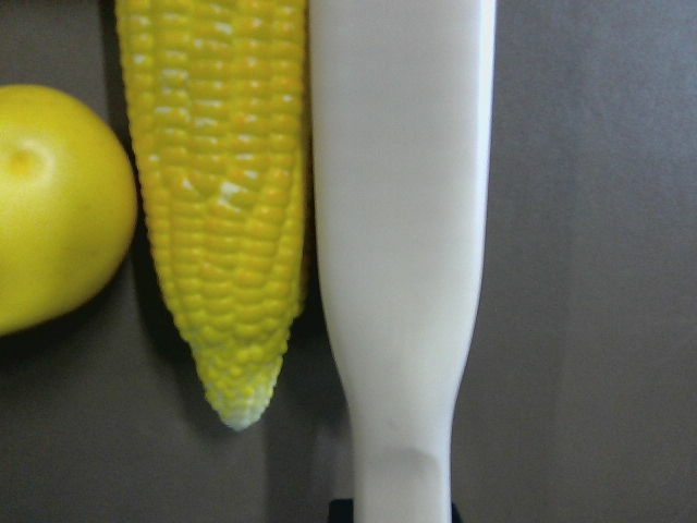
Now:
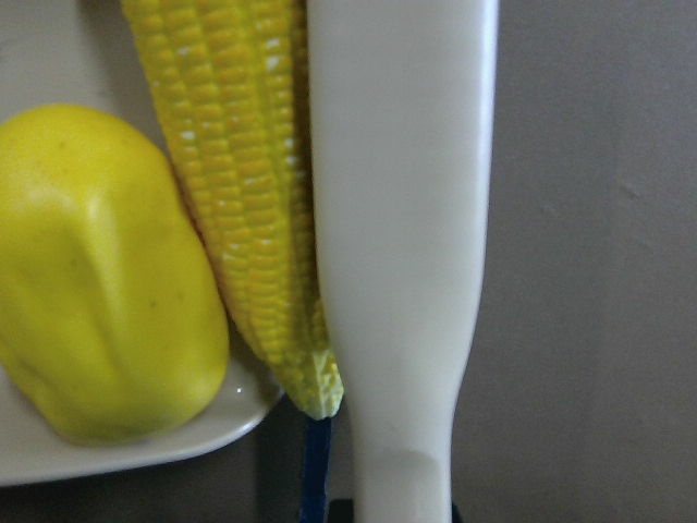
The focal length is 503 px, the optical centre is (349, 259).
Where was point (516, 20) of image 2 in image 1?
out of view
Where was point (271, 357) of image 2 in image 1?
moved
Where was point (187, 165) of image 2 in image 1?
moved
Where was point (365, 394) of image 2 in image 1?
moved
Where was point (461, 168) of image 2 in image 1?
moved
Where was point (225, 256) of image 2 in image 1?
moved
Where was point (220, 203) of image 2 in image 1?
moved
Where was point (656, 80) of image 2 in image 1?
out of view
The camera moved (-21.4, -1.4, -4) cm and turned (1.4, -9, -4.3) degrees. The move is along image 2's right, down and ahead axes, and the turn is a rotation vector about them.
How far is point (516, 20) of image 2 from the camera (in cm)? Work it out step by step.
In image 1: out of view, so can't triangulate
Depth ≈ 17.6 cm
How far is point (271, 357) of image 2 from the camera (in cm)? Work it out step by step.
In image 1: it moved, so can't triangulate
Depth ≈ 13.9 cm
